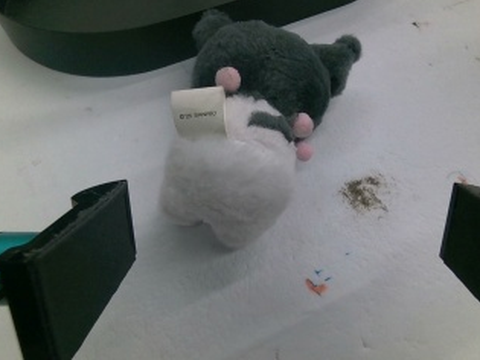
Input: Depth-wise, which is further back, the grey plush seen at <293, 72> or the white label? Answer in a sentence.
Output: That's the grey plush.
Input: How wide is the white label from the gripper's point of view? Tell me briefly.
Output: Approximately 1.7 cm.
Input: The grey plush seen at <293, 72> to the plush toy seen at <229, 182>, how far? Answer in a sentence.
Output: That's roughly 5.8 cm.
Input: What distance separates the plush toy seen at <229, 182> from the camera? Tell me briefly.
Output: About 10.6 cm.
